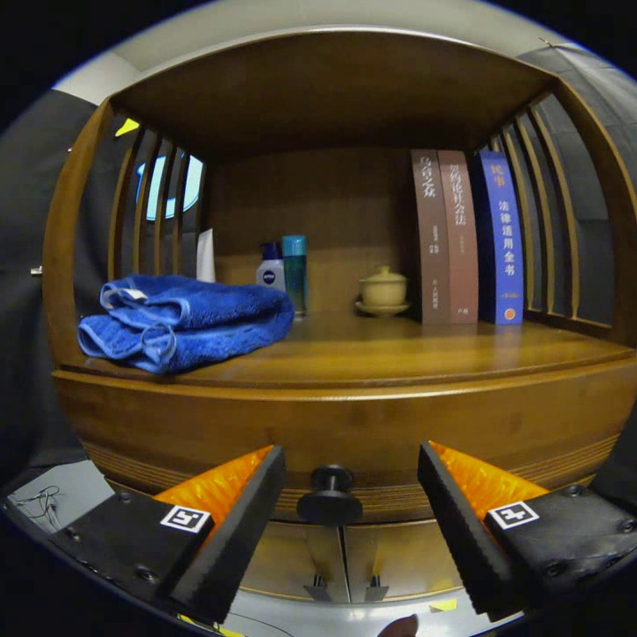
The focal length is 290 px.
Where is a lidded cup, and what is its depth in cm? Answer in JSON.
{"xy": [384, 290], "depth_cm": 40.8}
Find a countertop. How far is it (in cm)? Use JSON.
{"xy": [398, 349], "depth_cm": 23.5}
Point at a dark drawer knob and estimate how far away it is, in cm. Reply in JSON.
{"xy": [329, 495], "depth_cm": 13.4}
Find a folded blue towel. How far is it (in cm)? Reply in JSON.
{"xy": [186, 320], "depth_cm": 19.2}
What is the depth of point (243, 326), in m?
0.250
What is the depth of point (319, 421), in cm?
16.2
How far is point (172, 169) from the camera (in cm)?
32.1
